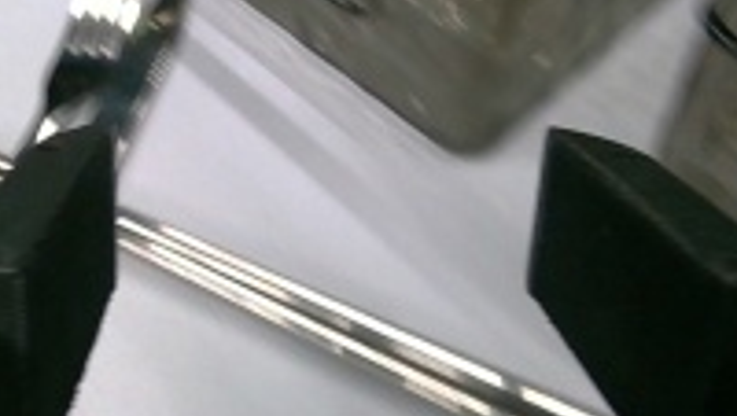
> Say which is more distant from the camera: point (333, 219) or point (709, 27).
point (333, 219)
> How far is point (455, 64) from where the picture was taken (millimetres)? Leave out the unit.
193
> Report the depth value at point (484, 311). (in millimetres) Leave out the unit.
196
> Compute the depth of point (440, 130) in camera coordinates. (in millimetres) Leave out the unit.
217
> please estimate depth for point (418, 300)
(in millimetres) Leave out the unit.
198
> Let me know the depth of point (178, 248). (in millimetres) Leave out the unit.
205
